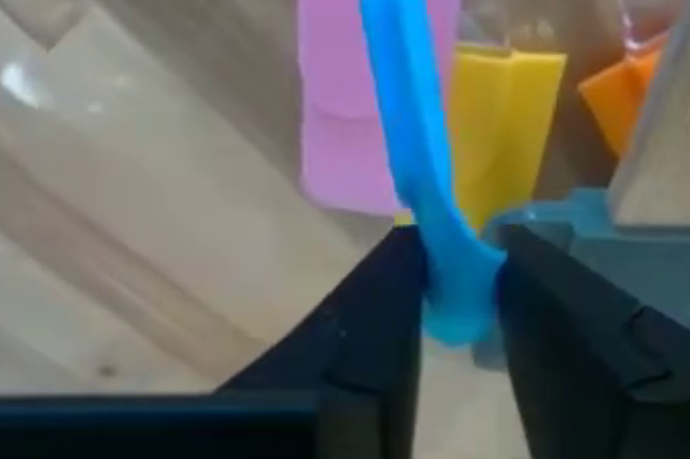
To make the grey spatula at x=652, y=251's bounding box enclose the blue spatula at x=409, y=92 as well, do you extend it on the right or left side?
Left.

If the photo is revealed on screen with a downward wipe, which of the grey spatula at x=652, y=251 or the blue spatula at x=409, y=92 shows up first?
The blue spatula.

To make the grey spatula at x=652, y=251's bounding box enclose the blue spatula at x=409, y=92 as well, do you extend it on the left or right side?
Left.

